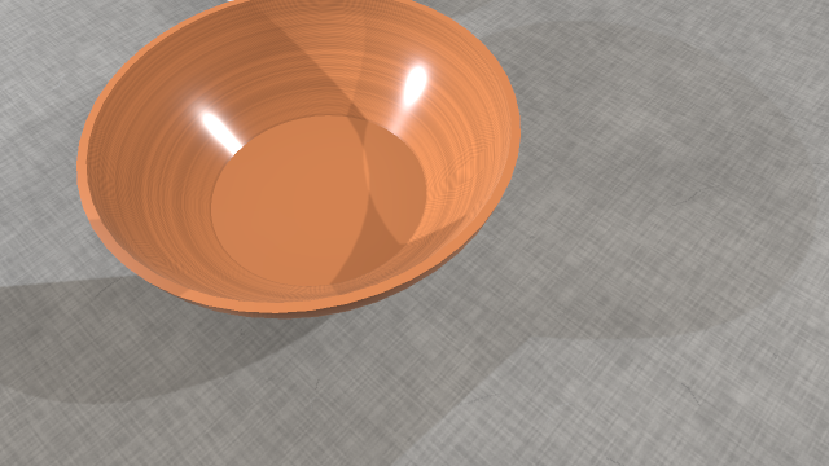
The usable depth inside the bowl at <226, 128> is 5 centimetres.
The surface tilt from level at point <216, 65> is 57 deg.
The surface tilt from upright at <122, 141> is 27 deg.
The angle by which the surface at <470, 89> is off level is 60 deg.
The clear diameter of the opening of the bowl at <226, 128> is 16 centimetres.
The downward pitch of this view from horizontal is 56 deg.
